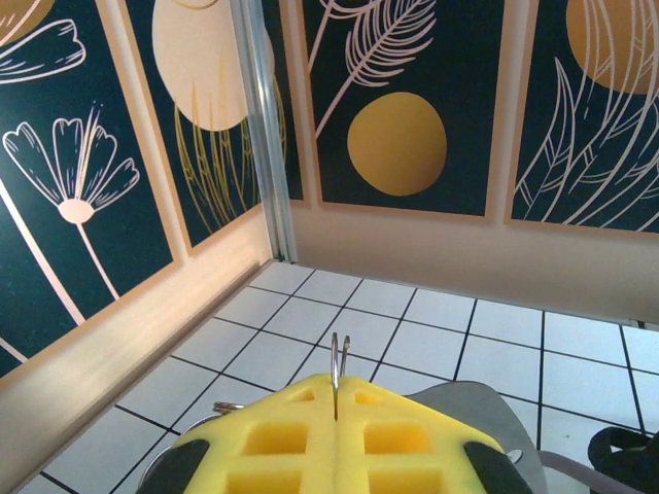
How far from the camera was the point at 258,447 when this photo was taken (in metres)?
0.072

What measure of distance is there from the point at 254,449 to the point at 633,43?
0.663 meters

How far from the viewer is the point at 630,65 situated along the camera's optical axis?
520 mm

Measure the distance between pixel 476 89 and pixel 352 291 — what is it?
381 mm

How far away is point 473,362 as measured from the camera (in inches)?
21.59

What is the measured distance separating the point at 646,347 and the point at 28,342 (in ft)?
2.545

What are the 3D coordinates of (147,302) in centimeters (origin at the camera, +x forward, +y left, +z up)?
(60.3, 26.7, -7.8)

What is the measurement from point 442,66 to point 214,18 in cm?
36.9

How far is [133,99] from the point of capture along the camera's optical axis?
1.768 feet

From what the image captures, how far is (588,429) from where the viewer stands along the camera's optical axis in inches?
17.56

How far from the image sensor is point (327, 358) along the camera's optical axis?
58.0cm

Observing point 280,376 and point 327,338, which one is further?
point 327,338

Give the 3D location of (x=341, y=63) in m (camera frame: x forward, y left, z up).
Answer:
(0.677, -0.023, 0.311)

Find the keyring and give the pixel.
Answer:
(340, 354)

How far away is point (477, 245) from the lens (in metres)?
0.721

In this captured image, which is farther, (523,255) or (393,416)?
(523,255)

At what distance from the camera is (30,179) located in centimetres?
43.8

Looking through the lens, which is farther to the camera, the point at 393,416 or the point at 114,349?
the point at 114,349
